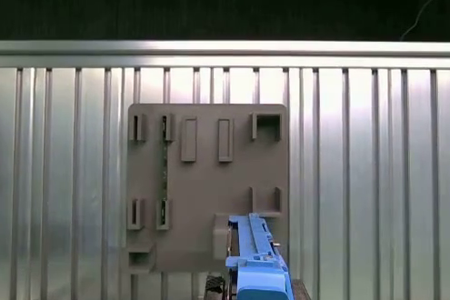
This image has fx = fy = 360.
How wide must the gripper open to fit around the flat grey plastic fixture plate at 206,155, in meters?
Close to 0.204 m.
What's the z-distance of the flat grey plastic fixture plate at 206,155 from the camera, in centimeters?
Roughly 46.3 cm from the viewpoint.
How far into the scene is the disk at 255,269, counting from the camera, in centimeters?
Roughly 13.6 cm.
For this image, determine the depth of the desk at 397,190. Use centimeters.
47.4 cm.
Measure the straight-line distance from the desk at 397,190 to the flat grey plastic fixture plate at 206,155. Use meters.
Looks like 0.256 m.
